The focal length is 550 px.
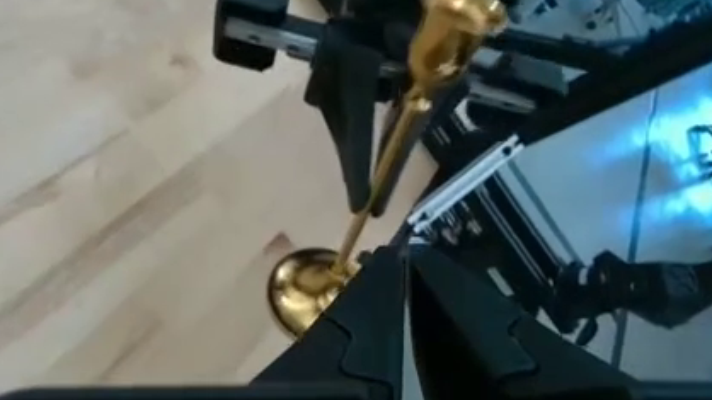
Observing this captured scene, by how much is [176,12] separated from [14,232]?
0.782 ft

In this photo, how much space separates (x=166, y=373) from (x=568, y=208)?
2800 millimetres

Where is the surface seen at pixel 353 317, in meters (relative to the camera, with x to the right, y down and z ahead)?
(0.000, 0.016, 0.075)

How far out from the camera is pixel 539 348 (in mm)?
66

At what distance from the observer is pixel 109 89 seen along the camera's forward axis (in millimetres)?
411

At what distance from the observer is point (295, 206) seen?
50.0cm

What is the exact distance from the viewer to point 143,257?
0.39 meters

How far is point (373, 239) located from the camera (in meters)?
0.56

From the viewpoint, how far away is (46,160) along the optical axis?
363 mm

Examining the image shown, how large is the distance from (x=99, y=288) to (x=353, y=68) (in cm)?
22.9

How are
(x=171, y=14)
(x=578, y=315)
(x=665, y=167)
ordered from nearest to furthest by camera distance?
(x=171, y=14) → (x=578, y=315) → (x=665, y=167)

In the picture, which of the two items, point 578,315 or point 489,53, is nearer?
point 489,53

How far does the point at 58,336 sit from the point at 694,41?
1.815ft

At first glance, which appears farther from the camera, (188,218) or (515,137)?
(515,137)

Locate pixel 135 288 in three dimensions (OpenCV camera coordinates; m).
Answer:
(-0.151, 0.060, 0.378)

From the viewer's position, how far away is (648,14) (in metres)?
4.08

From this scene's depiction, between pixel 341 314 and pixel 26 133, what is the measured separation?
36.2 cm

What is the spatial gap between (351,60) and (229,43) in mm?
70

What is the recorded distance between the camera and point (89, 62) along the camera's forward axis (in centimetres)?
40.6

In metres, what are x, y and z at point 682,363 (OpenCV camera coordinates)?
(1.842, 0.921, 3.180)

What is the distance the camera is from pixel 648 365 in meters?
2.89

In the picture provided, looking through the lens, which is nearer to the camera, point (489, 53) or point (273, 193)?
point (489, 53)

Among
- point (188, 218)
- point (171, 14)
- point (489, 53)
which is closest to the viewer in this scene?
point (489, 53)
